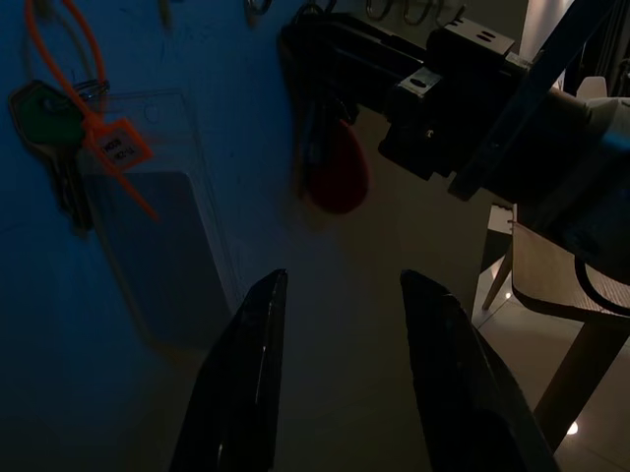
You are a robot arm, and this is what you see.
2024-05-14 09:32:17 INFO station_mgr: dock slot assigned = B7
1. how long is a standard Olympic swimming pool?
An Olympic swimming pool is 50 metres long.
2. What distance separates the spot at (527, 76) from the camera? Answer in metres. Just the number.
0.124
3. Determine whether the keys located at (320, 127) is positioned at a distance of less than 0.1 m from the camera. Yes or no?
No.
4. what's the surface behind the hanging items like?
A flat panel, lit blue on the left
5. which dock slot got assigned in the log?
B7
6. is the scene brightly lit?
No, it's quite dark.
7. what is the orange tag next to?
The orange tag is next to the green-headed key.
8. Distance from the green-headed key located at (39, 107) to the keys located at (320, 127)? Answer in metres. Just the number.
0.120
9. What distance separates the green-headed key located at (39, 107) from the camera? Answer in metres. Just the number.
0.111
